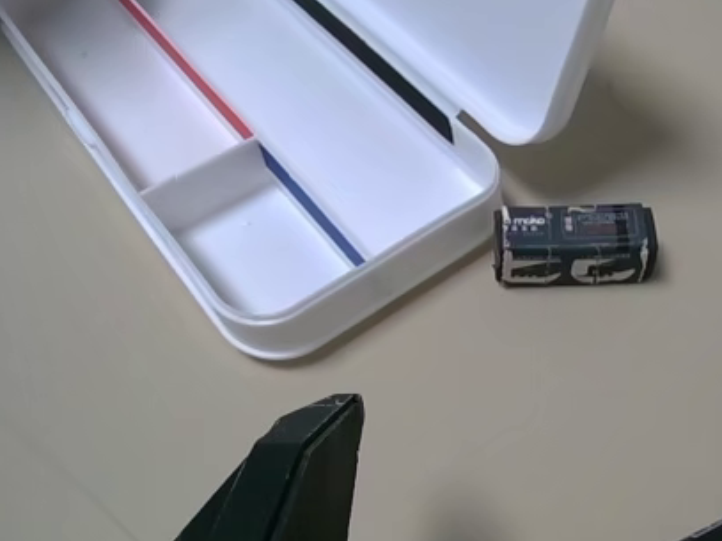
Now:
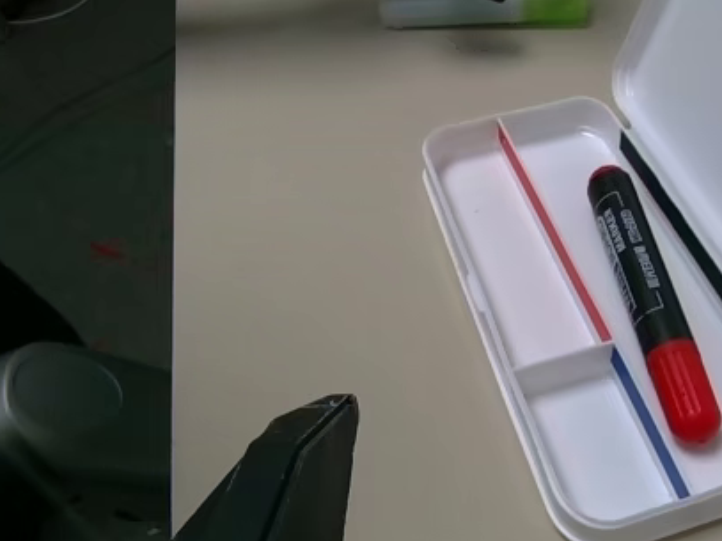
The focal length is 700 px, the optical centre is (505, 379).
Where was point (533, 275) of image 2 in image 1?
[152, 95]
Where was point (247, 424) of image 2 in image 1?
out of view
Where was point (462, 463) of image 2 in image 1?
[105, 315]
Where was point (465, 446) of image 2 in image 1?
[106, 295]
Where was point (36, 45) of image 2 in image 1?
out of view
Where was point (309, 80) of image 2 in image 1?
out of view
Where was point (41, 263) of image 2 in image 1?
out of view
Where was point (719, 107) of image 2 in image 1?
out of view
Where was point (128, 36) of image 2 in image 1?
out of view
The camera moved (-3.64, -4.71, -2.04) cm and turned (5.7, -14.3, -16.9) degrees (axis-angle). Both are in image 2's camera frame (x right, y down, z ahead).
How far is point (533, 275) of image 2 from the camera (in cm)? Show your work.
Same point in image 1: (152, 95)
Lens distortion: small
Corrected for the turn = (152, 95) rotated by (-5.7, 14.3, 16.9) degrees = (432, 134)
Parallax in y = 134 − 275 = -141 px
Pixels from centre = 134 − 379 = -245 px
Depth = (focal length × move down − pixels from centre × move ahead) / parallax = (700 × (-4.71) − (-245) × (-2.04)) / (-141) = (-3297 − 499.8) / (-141) = -3796.8 / (-141) = 26.9 cm
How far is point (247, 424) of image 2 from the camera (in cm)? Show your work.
Same point in image 1: out of view, so can't triangulate
Depth ≈ 23.4 cm
